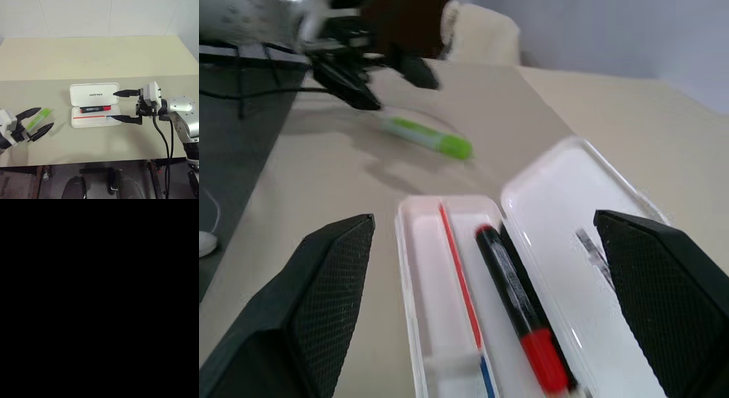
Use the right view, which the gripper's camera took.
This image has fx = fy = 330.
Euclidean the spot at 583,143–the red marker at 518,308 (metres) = 0.136
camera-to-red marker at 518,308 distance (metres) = 0.218
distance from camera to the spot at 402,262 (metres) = 0.254
